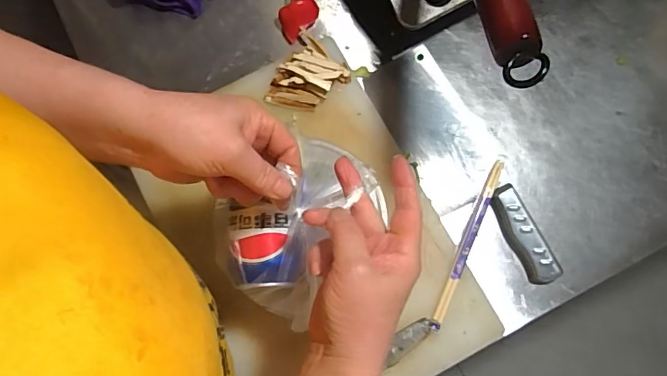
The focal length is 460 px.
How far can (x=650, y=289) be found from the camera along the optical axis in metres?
1.346

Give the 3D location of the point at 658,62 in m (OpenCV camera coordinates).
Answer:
(0.402, -0.155, 0.569)

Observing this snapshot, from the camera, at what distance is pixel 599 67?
0.565 meters

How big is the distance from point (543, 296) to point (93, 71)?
0.485 meters

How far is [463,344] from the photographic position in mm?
474

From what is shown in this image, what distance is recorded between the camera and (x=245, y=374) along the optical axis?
0.470 m

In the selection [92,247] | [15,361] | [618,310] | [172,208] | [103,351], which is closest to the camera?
[15,361]

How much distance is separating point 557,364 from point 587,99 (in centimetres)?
97.4

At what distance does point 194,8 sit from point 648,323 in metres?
1.464

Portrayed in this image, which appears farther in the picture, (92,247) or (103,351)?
(92,247)

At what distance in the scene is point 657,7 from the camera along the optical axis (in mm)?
586

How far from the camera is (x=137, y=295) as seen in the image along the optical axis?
216 millimetres

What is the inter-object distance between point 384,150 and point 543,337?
1047mm

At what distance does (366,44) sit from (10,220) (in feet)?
1.510

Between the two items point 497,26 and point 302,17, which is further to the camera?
point 302,17

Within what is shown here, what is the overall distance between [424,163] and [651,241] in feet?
0.877

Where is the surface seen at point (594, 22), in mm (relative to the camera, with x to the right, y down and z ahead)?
(332, -210, 582)

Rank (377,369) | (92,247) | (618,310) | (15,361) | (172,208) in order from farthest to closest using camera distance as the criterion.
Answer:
(618,310), (172,208), (377,369), (92,247), (15,361)

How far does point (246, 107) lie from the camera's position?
1.027 ft

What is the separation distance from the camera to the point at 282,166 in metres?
0.332

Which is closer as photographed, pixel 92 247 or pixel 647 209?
pixel 92 247

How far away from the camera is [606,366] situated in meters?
1.278

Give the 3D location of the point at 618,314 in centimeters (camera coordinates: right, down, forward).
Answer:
(82.4, 36.6, 132.6)
